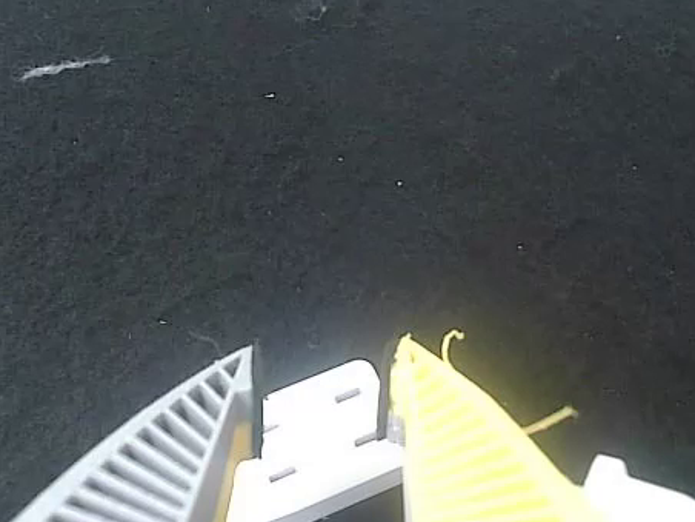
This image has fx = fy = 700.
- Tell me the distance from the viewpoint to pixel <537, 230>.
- I'd estimate 9.1 inches.
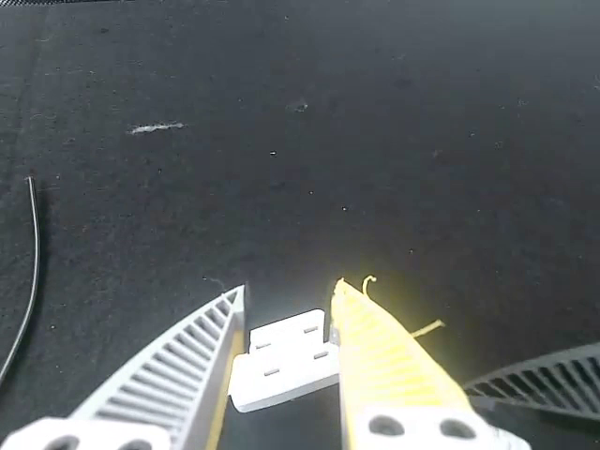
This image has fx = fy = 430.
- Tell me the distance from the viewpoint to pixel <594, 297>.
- I'd estimate 9.0 inches.
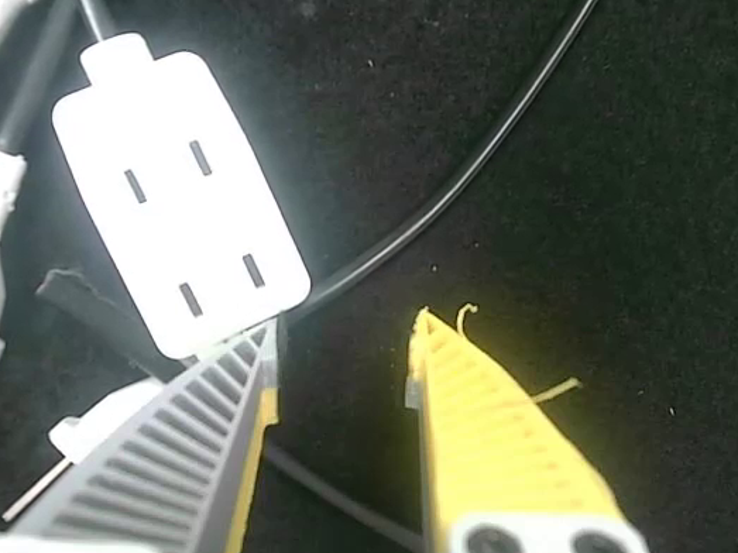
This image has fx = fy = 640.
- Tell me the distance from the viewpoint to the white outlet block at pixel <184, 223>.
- I'd estimate 4.3 inches.
